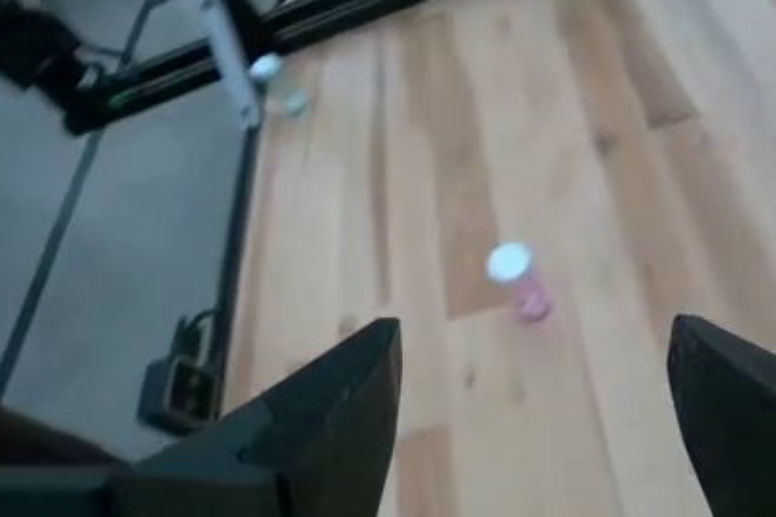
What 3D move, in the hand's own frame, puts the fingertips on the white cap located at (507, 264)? Right 0.3 inches; down 3.7 inches; forward 10.1 inches
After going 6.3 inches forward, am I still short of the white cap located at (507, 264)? Yes
